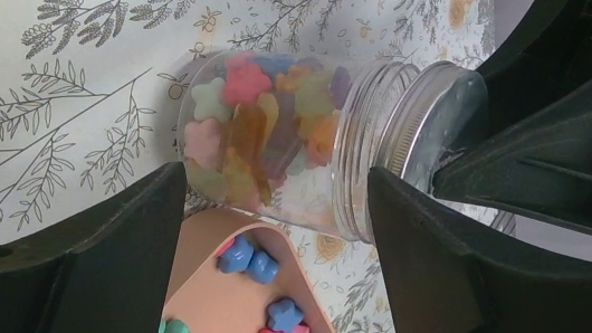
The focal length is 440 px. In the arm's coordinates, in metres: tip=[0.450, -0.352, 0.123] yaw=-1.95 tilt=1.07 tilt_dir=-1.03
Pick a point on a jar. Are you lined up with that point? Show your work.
Jar: pixel (282, 134)
Spot straight below the gripper: (129, 143)
Offset right in the picture ≈ 0.026 m
Offset up in the picture ≈ 0.009 m
Picture right, in the arm's axes = (cos(yaw), sin(yaw)) = (cos(-1.95), sin(-1.95)) = (-0.370, -0.929)
Picture up, in the arm's axes = (-sin(yaw), cos(yaw)) = (0.929, -0.370)
Move = offset right × picture right + offset up × picture up = 0.026 × (-0.370, -0.929) + 0.009 × (0.929, -0.370) = (-0.001, -0.027) m
Goal = tip + move = (0.450, -0.352) + (-0.001, -0.027) = (0.449, -0.379) m
Distance to move = √((-0.001)² + (-0.027)²) = 0.027 m
Lined up (within 0.02 m)? 0.027 ≥ 0.02, so no
